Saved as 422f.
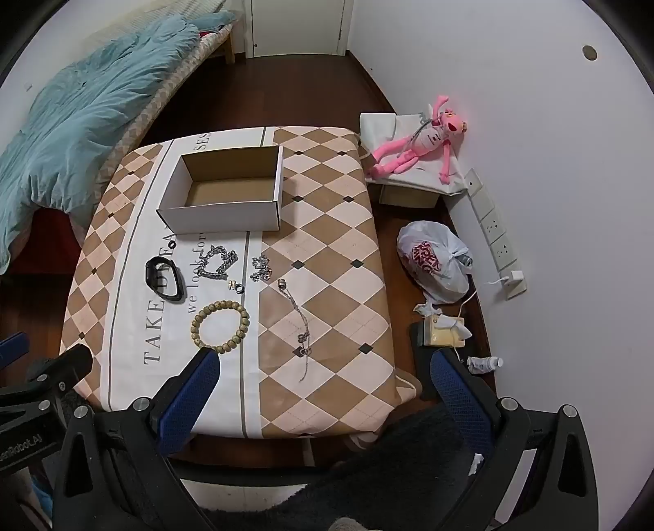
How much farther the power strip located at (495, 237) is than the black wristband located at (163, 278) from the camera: 318 mm.
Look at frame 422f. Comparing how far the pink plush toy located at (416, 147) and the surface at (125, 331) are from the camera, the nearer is the surface at (125, 331).
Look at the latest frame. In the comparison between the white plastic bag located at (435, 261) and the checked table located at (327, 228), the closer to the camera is the checked table.
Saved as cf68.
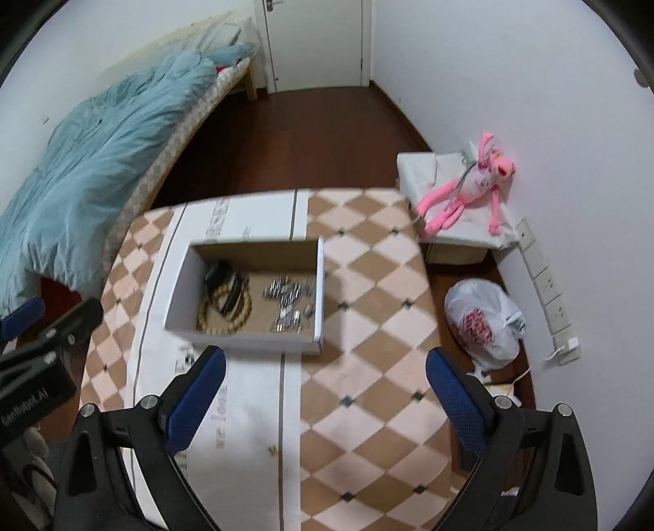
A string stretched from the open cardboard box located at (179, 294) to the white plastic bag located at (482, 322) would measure 654 mm.
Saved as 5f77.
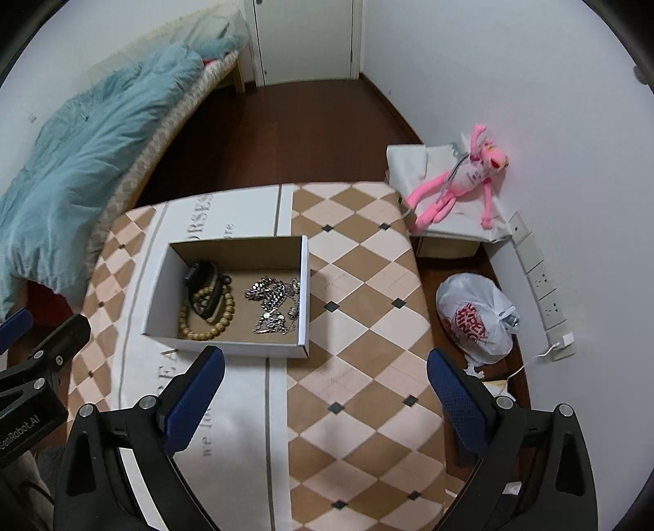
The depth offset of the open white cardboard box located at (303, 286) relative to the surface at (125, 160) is -210 mm.
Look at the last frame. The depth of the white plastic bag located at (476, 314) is 546 mm.
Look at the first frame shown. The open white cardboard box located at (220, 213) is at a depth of 316 mm.
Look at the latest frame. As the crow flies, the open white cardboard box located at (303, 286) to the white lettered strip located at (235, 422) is 174 mm.
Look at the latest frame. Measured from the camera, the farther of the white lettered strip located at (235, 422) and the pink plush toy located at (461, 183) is the pink plush toy.
